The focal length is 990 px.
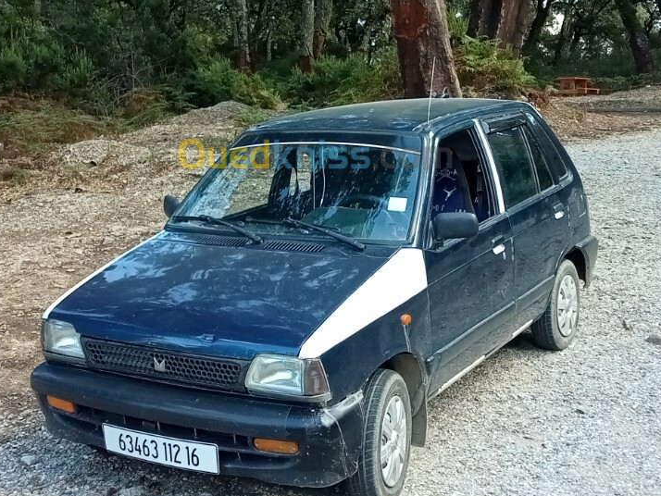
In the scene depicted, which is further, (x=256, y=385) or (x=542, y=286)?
(x=542, y=286)

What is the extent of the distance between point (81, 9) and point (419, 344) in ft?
70.2

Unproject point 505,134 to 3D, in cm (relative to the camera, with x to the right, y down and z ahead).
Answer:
(100, -66, 567)

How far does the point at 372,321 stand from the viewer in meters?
4.08

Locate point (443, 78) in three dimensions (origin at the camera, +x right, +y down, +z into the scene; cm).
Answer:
(161, -242, 1394)

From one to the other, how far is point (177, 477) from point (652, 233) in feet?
19.0

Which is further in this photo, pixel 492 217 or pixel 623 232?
pixel 623 232

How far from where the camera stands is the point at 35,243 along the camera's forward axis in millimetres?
9778

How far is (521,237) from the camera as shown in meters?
5.41

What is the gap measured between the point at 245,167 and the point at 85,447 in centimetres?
164

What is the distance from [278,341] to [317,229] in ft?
3.25

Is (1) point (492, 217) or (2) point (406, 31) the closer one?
(1) point (492, 217)

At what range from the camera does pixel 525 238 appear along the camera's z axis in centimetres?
546

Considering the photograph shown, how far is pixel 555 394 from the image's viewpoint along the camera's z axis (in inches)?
216

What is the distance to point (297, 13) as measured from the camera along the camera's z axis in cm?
3112

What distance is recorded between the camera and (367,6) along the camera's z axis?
32155 millimetres

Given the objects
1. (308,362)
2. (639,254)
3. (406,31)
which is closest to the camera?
(308,362)

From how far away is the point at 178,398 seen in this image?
4013mm

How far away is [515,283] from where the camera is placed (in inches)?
212

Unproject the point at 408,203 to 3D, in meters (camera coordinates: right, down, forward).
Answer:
(0.37, -0.22, 4.67)

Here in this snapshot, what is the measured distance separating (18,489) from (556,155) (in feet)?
12.1

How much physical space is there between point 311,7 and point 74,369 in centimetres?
2450

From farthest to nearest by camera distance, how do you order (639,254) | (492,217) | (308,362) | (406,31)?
(406,31) → (639,254) → (492,217) → (308,362)
